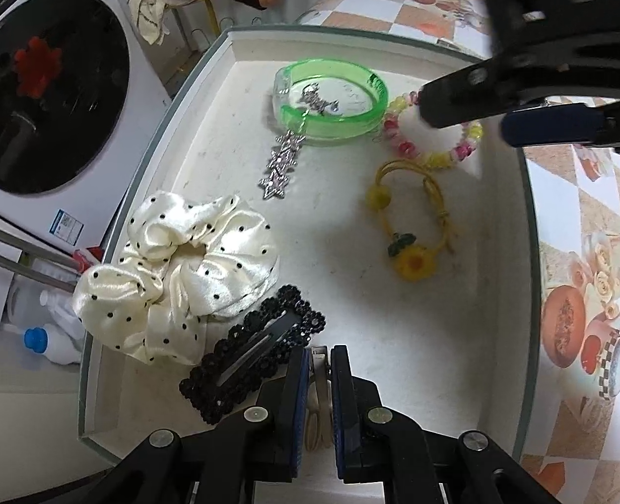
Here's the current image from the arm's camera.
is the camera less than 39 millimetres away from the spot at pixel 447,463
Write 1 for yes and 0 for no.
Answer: 0
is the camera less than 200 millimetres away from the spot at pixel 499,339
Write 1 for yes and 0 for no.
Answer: 1
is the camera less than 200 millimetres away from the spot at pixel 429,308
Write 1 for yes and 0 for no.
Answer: 1
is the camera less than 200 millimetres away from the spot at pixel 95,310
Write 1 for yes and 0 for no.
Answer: 1
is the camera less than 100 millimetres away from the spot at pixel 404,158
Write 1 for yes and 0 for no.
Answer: 0
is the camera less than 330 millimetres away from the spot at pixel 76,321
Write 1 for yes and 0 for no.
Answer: 0
